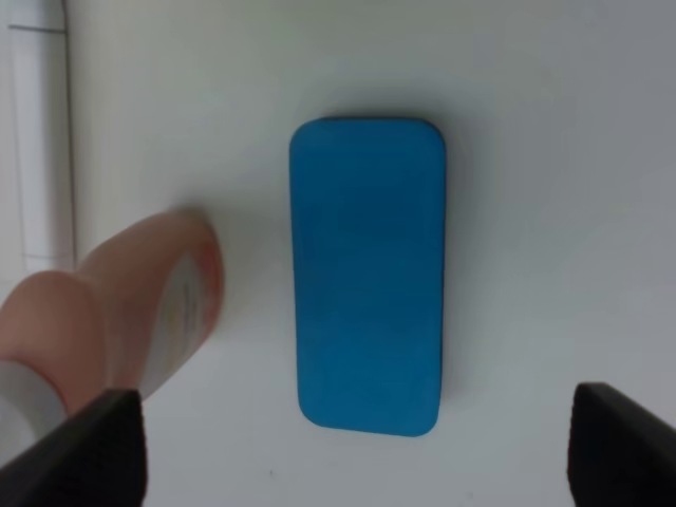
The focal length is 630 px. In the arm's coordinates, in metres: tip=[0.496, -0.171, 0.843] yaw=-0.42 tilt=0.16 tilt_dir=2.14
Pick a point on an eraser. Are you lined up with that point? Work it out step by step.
Eraser: pixel (368, 271)
Where the gripper would land: (389, 264)
Error right in the picture ≈ -0.007 m
Error up in the picture ≈ -0.003 m
Picture right, in the arm's axes = (cos(yaw), sin(yaw)) = (cos(-0.42), sin(-0.42)) = (0.913, -0.408)
Picture up, in the arm's axes = (-sin(yaw), cos(yaw)) = (0.408, 0.913)
Move = error right * picture right + error up * picture up = -0.007 * (0.913, -0.408) + (-0.003) * (0.408, 0.913) = (-0.008, 0.000) m
Target = tip + move = (0.496, -0.171) + (-0.008, 0.000) = (0.488, -0.171) m
Distance to move = sqrt((-0.008)^2 + 0.000^2) = 0.008 m
Lined up (within 0.02 m)? 0.008 < 0.02, so yes
